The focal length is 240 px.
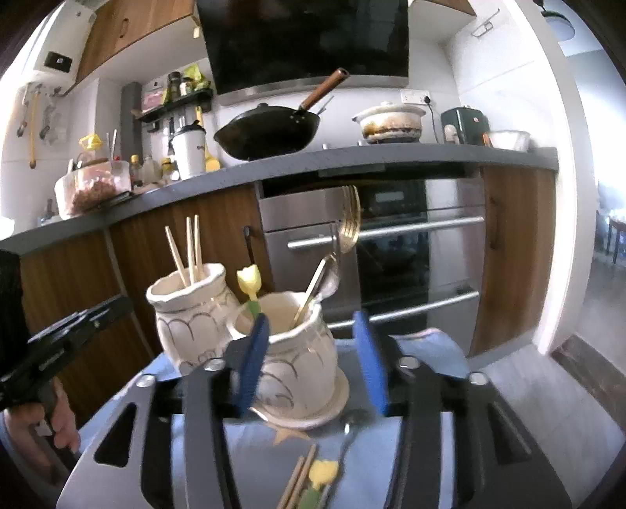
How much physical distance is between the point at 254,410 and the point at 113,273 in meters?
0.619

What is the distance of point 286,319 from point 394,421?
0.145 m

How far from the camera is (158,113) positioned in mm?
828

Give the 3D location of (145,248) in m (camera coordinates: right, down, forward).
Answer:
(-0.445, -0.027, 0.526)

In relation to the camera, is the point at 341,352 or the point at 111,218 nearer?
the point at 341,352

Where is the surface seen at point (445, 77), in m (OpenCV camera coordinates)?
(0.719, -0.993, 0.887)

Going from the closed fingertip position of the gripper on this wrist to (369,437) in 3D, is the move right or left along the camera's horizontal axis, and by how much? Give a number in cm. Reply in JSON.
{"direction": "right", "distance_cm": 5.0}

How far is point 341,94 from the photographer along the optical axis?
93.6cm

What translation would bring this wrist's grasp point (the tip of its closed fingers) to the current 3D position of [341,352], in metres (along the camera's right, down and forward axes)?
(0.034, 0.080, 0.154)

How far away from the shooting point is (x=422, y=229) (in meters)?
0.503

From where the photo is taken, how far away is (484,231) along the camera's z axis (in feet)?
1.799

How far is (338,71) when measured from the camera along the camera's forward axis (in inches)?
16.61

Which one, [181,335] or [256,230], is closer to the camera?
[181,335]

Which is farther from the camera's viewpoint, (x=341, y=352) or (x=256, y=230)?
(x=256, y=230)

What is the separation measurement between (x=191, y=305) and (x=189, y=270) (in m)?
0.067

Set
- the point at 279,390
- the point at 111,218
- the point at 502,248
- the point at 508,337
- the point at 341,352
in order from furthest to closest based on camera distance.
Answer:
the point at 508,337 → the point at 502,248 → the point at 111,218 → the point at 341,352 → the point at 279,390

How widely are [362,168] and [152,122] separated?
109.9cm

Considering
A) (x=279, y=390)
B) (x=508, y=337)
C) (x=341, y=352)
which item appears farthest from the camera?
(x=508, y=337)

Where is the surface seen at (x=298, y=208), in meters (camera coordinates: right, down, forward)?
(-0.033, -0.110, 0.522)

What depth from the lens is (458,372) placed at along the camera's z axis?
0.215 metres

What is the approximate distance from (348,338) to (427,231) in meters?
0.332

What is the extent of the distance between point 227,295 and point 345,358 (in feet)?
0.525

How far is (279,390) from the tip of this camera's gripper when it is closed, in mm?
77

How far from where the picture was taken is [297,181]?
0.564m

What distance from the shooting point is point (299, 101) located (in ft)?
3.101

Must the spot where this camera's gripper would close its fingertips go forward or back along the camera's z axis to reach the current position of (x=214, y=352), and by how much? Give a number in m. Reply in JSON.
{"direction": "forward", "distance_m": 0.052}

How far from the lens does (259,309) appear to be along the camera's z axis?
21.3 centimetres
